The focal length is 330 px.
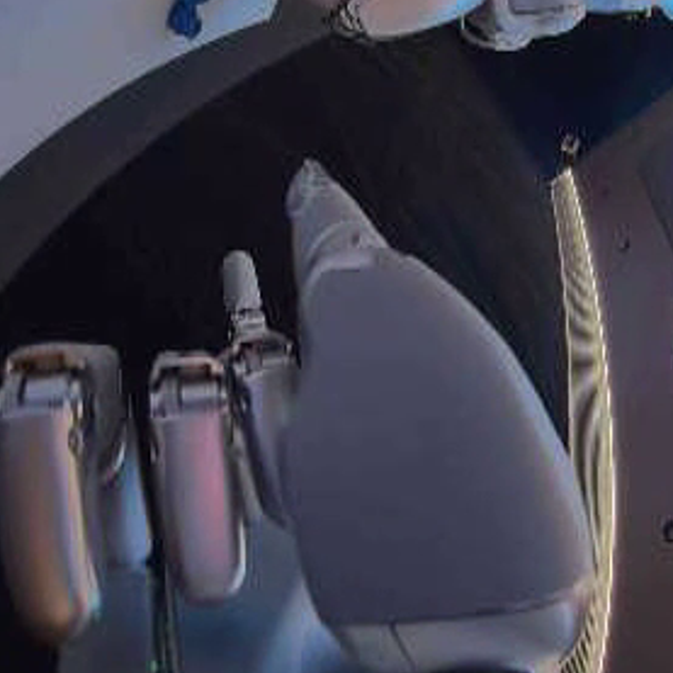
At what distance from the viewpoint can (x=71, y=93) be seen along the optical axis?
13.9 centimetres

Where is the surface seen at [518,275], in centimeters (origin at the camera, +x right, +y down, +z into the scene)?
(99.3, -25.8, 160.5)

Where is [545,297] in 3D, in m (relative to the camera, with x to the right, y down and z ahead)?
(1.337, -0.189, 1.836)

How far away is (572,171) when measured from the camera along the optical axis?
242.0 cm

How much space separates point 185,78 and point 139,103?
0.064 metres

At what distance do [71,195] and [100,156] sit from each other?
3.8cm

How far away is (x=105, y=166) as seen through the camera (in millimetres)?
234

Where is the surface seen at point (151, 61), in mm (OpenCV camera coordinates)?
(-141, -166, 190)

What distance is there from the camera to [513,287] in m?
1.538

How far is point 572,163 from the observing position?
2437mm

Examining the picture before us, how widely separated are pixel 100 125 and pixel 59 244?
9.0 centimetres

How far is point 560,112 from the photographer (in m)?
2.197

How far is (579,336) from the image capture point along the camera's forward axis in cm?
187.9

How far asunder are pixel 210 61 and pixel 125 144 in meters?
0.126

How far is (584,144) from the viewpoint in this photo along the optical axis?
2268mm

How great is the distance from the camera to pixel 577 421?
166.7 centimetres
